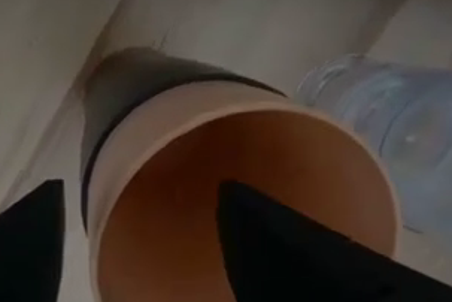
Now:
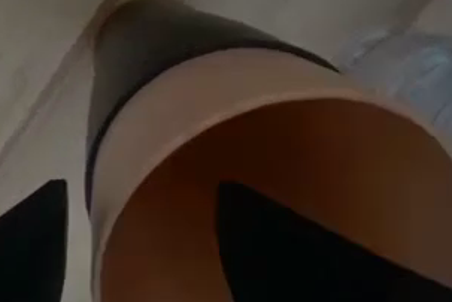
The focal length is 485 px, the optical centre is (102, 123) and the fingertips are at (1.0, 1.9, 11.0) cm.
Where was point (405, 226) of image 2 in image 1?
[350, 219]
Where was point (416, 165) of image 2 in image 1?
[346, 165]
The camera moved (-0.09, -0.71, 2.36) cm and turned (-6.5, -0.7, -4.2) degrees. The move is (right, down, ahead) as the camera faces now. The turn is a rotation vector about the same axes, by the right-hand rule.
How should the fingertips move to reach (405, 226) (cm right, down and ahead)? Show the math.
In image 1: (350, 219)
Lens distortion: small
Without the rotation = (350, 219) rotated by (6.5, 0.7, 4.2) degrees = (347, 181)
Disparity in x = 347 - 405 = -58 px
Pixels from centre = 347 - 102 = 245 px
Depth = (focal length · move right - pixels from centre · move ahead) / disparity = (485 · (-0.09) - 245 · 2.36) / (-58) = (-43.65 - 578.2) / (-58) = -621.85 / (-58) = 10.7 cm
Right of the camera = (x - centre x) · depth / focal length = (405 - 102) · 10.7 / 485 = 6.7 cm
Down from the camera = (y - centre y) · depth / focal length = (226 - 123) · 10.7 / 485 = 2.3 cm
From the fingertips = (right, down, depth) - fingertips = (6.7, 2.3, 10.7) - (1.0, 1.9, 11.0) = (5.7, 0.4, -0.3) cm
Would closing now pinch that exact spot? no
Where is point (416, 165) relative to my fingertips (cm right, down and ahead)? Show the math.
In image 1: (346, 165)
Lens distortion: small
Without the rotation = (346, 165) rotated by (6.5, 0.7, 4.2) degrees = (350, 128)
Disparity in x = 350 - 416 = -66 px
Pixels from centre = 350 - 102 = 248 px
Depth = (focal length · move right - pixels from centre · move ahead) / disparity = (485 · (-0.09) - 248 · 2.36) / (-66) = (-43.65 - 585.28) / (-66) = -628.93 / (-66) = 9.5 cm
Right of the camera = (x - centre x) · depth / focal length = (416 - 102) · 9.5 / 485 = 6.2 cm
Down from the camera = (y - centre y) · depth / focal length = (165 - 123) · 9.5 / 485 = 0.8 cm
From the fingertips = (right, down, depth) - fingertips = (6.2, 0.8, 9.5) - (1.0, 1.9, 11.0) = (5.2, -1.1, -1.5) cm
Would closing now pinch that exact spot? no
